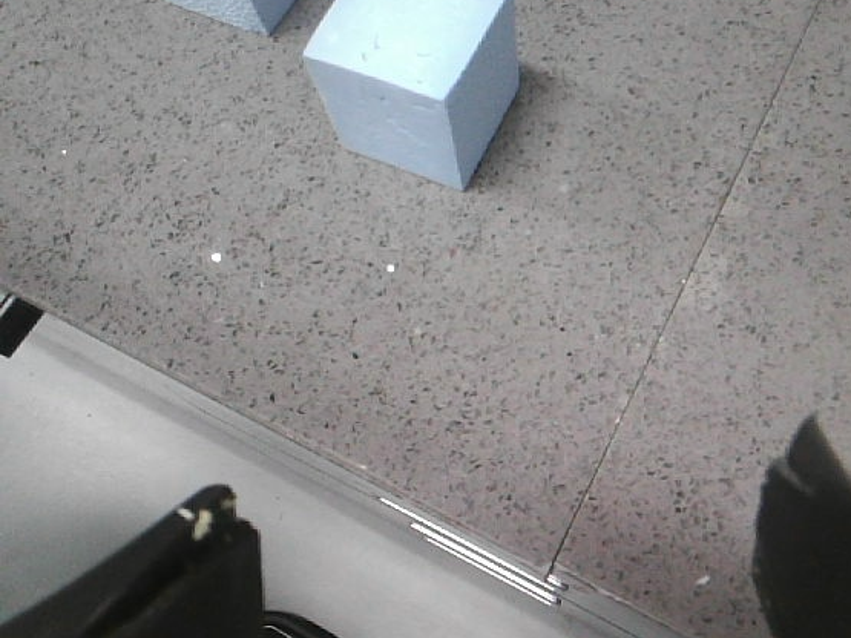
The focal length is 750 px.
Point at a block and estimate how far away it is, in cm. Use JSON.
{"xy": [410, 57], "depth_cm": 27.2}
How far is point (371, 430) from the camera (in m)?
0.28
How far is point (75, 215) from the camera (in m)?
0.33
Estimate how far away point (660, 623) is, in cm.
25.0
